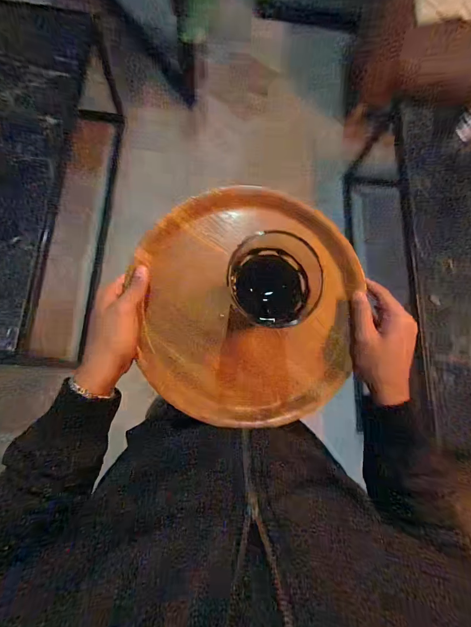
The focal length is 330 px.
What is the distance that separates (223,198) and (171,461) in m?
0.335

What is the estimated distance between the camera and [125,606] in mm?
329

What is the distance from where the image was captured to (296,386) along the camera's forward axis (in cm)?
40.3

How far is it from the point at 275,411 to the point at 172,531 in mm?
177

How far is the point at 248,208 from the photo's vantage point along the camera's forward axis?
426 mm

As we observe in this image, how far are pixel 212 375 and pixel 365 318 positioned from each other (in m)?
0.197

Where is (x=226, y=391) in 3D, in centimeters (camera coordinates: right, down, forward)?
(-1.0, 9.5, 40.3)

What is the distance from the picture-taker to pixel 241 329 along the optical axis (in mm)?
415

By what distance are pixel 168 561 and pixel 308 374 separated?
0.256m

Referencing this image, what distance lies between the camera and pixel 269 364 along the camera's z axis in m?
0.412

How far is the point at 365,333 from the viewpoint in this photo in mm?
381

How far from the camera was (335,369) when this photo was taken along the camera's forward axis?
16.01 inches

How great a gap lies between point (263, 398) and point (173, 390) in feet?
0.358

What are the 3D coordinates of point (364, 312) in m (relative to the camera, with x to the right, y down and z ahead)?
(0.155, -0.002, 0.389)

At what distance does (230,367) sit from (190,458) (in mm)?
124

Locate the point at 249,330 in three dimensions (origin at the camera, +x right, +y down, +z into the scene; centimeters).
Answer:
(1.8, 2.1, 41.6)

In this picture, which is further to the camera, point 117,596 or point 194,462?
point 194,462

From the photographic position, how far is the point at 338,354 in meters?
0.412

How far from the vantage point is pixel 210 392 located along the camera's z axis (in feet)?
1.310

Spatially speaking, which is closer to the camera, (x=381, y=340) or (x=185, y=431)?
(x=381, y=340)
